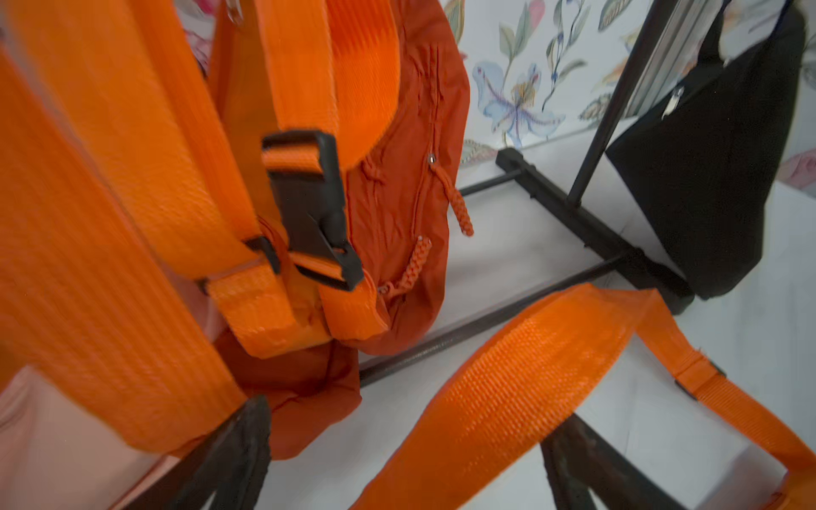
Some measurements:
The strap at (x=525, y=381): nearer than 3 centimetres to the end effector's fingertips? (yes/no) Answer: No.
